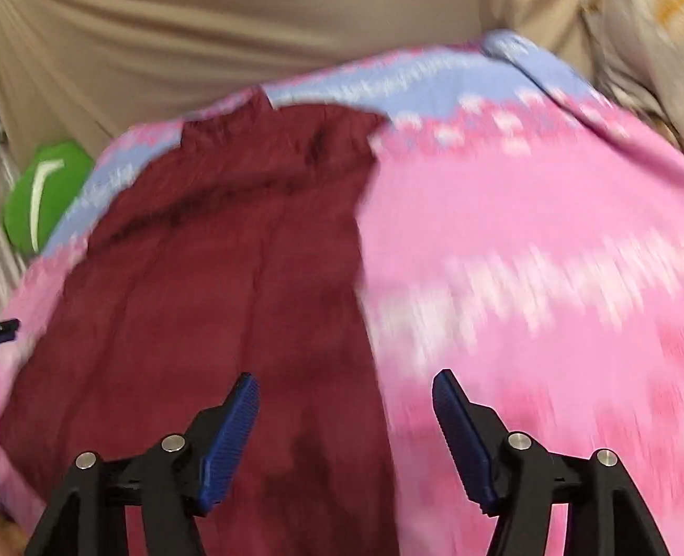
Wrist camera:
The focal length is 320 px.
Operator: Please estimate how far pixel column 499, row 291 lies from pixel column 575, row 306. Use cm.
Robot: ~6.5 cm
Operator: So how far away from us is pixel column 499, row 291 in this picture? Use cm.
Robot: ~23.1 cm
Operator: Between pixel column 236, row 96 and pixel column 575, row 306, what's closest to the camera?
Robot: pixel column 575, row 306
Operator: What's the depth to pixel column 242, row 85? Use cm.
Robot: ~62.1 cm
